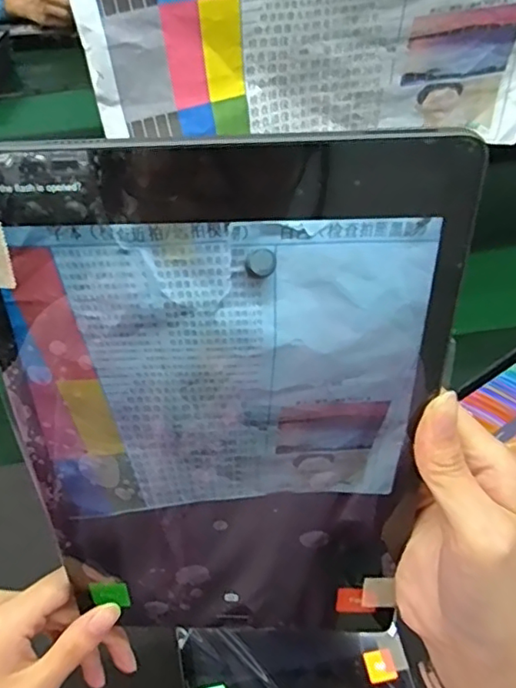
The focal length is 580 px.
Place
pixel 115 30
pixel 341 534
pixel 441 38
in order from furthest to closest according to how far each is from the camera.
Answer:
pixel 341 534, pixel 441 38, pixel 115 30

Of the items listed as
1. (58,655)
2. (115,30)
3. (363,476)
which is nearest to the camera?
(363,476)

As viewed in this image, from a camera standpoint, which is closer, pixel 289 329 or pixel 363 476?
pixel 289 329

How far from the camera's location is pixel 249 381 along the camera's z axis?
0.729 ft

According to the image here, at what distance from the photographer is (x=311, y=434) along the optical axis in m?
0.236

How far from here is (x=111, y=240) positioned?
0.193 metres

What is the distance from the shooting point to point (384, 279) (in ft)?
0.646

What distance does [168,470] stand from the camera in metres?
0.249

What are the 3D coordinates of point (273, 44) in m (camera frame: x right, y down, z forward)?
(0.009, -0.192, 0.378)

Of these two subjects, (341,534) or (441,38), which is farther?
(341,534)

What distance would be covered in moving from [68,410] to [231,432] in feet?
0.221

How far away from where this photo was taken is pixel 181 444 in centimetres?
24.1

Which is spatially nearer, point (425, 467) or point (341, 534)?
point (425, 467)

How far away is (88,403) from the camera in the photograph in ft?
0.756

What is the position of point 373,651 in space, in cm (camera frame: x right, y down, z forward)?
(8.9, 23.8, 44.5)

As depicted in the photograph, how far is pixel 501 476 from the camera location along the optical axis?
8.94 inches

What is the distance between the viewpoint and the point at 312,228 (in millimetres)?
188

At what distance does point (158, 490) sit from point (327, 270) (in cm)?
12.9

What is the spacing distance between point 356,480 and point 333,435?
1.09 inches

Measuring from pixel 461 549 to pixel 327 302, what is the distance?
10.4 centimetres

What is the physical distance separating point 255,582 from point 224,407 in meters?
0.301

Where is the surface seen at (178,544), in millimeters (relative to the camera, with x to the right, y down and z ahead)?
(-69, 172, 486)
